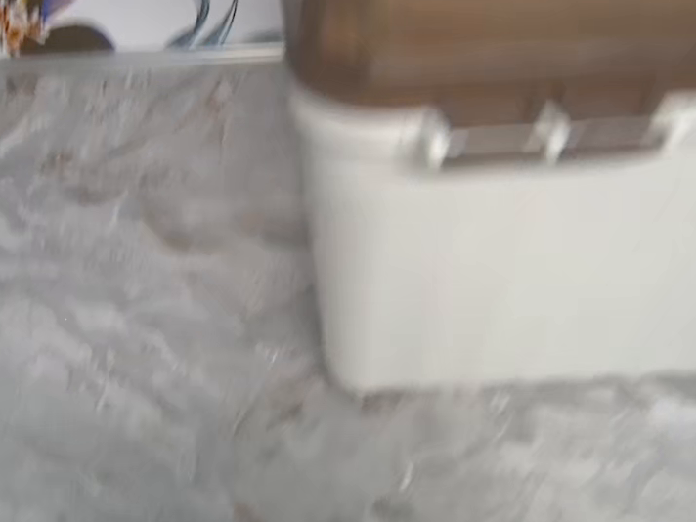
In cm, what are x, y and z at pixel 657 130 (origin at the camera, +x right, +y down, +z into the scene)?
(6.7, -2.7, 15.1)

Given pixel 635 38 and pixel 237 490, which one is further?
pixel 237 490

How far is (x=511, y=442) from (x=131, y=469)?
139 mm

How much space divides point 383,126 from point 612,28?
0.05 m

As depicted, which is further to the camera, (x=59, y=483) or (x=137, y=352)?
(x=137, y=352)

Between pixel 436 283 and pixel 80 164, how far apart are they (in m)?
0.23

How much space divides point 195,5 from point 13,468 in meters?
0.30

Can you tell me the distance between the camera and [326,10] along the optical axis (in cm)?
14.9

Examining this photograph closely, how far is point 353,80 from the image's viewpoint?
5.82 inches

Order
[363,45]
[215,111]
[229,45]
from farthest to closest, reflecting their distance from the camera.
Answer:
[229,45] > [215,111] > [363,45]

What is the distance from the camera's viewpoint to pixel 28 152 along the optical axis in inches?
13.94

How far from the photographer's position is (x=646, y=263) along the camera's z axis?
0.691 ft

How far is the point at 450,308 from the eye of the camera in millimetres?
221

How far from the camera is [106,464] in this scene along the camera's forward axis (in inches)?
9.25

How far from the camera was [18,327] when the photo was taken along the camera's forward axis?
0.896 ft

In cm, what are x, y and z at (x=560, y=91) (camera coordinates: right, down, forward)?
(4.5, -3.5, 14.7)

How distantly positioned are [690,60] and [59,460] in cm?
22.8

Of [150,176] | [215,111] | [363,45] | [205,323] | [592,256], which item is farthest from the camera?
[215,111]

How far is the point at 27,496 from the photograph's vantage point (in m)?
0.23

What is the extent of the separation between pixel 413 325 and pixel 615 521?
9.0 cm

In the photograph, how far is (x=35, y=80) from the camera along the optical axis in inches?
15.78

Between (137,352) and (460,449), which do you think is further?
(137,352)

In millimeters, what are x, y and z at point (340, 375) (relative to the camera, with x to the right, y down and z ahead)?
(-4, 40, 252)
